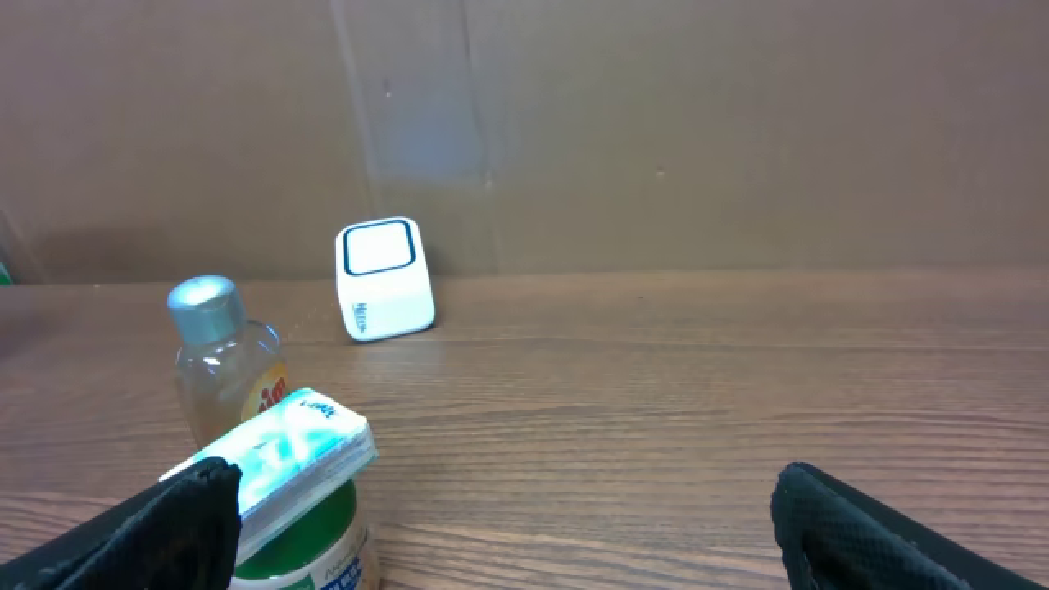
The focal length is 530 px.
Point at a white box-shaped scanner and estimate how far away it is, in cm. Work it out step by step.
Location: (385, 279)
Endpoints: (337, 287), (427, 269)
Span in pixels = sqrt((427 - 337)^2 + (287 - 269)^2) = 92 px
Actual span: about 8.9 cm
Depth = focal length * actual span / span in pixels = 530 * 8.9 / 92 = 51.3 cm
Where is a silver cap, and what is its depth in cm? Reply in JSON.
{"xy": [205, 312], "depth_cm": 25.6}
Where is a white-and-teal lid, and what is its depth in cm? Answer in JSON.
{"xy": [297, 494], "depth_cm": 21.8}
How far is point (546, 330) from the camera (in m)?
0.52
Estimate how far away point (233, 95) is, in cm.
63.4
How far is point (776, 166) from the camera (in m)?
0.55
